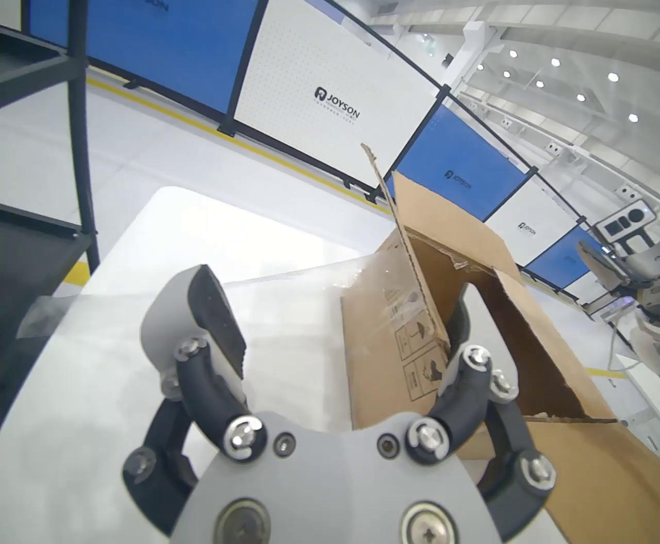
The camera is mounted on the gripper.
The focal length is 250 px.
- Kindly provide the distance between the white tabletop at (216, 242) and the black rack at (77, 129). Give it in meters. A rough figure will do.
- I get 0.31 meters.
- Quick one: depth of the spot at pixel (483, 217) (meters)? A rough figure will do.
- About 2.94 meters.
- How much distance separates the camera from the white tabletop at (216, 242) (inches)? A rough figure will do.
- About 14 inches from the camera.
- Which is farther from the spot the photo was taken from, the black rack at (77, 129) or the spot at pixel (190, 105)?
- The spot at pixel (190, 105) is the farther one.
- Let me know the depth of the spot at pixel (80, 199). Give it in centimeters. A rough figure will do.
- About 44 centimeters from the camera.
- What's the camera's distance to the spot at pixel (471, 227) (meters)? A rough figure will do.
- Around 0.43 meters.
